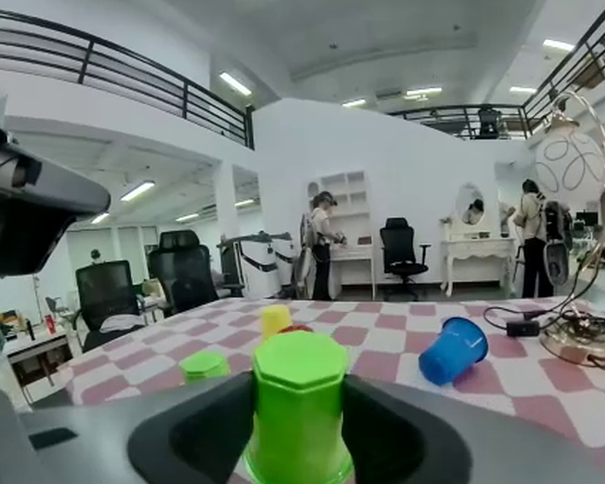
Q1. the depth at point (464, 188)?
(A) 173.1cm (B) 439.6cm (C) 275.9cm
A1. C

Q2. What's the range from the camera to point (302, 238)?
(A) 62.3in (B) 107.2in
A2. B

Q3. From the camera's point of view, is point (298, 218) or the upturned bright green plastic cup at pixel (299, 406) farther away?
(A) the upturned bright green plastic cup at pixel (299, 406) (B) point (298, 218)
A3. B

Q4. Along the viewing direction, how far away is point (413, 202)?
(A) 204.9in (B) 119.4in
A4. B

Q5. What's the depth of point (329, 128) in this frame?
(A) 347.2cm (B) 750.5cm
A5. A

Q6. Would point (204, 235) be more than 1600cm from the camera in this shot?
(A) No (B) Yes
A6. A

